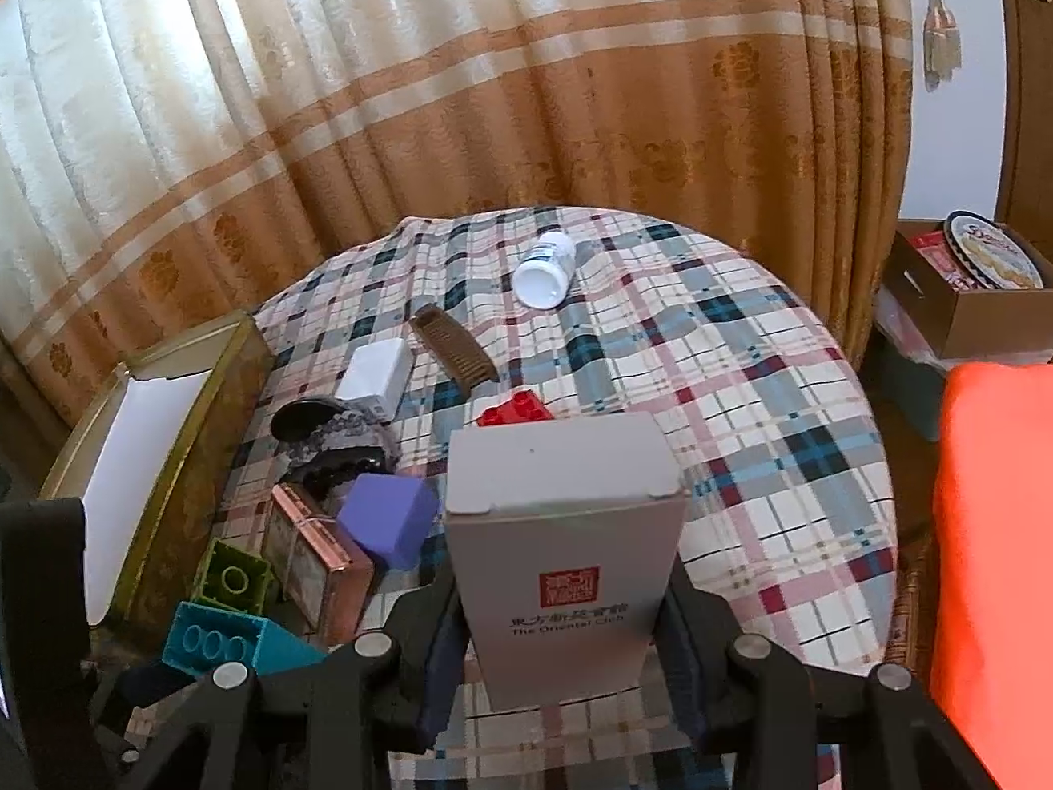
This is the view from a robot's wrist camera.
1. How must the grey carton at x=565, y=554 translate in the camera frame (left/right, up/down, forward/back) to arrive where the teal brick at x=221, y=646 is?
13.2 cm to the left, 6.4 cm down, 6.1 cm forward
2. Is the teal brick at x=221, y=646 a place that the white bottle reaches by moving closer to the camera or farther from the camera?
closer
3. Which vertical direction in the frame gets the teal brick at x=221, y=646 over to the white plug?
up
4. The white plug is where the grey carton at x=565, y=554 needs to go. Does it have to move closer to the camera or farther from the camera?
farther
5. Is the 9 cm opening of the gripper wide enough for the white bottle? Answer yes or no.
yes
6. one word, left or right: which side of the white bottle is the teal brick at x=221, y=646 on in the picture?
left
